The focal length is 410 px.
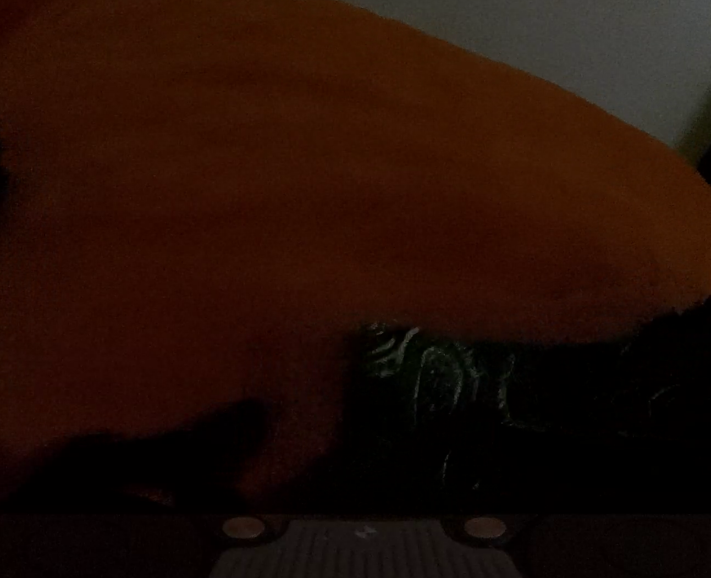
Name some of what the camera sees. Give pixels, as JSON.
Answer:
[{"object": "orange tabletop", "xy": [314, 194]}, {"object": "dark printed garment", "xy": [506, 402]}]

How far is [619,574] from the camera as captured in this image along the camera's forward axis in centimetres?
4.3

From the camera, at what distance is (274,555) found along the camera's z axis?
0.06m

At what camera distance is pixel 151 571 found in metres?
0.05

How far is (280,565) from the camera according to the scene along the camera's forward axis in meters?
0.05

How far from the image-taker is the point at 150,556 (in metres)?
0.05

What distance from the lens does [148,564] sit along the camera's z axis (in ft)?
0.16

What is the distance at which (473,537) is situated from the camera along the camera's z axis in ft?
0.20

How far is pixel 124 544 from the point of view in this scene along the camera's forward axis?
0.05m
